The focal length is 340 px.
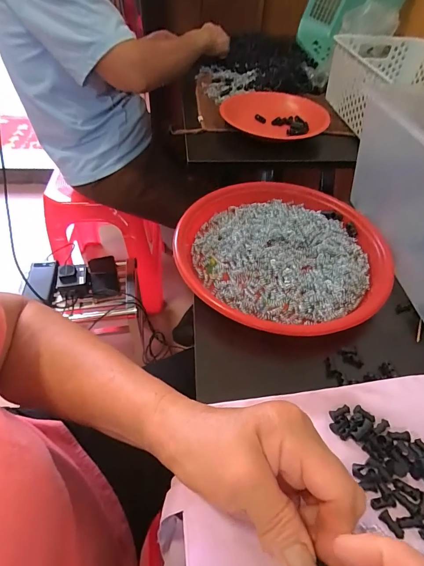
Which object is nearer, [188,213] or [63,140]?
[188,213]

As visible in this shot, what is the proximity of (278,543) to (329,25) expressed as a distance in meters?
1.33

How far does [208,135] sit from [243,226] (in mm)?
285

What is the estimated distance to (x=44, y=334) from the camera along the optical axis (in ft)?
0.99

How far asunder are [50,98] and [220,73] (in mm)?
380

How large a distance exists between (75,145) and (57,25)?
0.819 feet

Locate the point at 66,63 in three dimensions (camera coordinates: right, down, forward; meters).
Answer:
(-0.275, -0.413, 0.636)

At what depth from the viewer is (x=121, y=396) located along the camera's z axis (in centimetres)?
24.7

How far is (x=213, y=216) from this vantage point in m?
0.44

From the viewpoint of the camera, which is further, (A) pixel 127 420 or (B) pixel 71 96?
(B) pixel 71 96

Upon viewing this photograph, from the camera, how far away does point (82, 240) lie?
1.45m

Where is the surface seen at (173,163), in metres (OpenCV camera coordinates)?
(-0.091, -0.284, 0.800)

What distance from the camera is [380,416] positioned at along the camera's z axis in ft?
0.90

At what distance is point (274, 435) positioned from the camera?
18.8cm

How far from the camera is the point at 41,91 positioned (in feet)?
2.38

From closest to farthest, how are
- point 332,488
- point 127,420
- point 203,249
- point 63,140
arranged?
1. point 332,488
2. point 127,420
3. point 203,249
4. point 63,140

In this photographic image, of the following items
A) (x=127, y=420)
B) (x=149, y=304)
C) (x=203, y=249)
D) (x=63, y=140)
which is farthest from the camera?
(x=149, y=304)

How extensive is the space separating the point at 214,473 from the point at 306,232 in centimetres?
30.1

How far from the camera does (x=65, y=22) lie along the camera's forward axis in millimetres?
588

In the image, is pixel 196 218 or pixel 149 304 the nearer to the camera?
pixel 196 218

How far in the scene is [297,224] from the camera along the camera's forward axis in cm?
41.9

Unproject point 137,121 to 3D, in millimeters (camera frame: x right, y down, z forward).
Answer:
(-185, -402, 840)

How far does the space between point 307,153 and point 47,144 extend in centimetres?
61.8
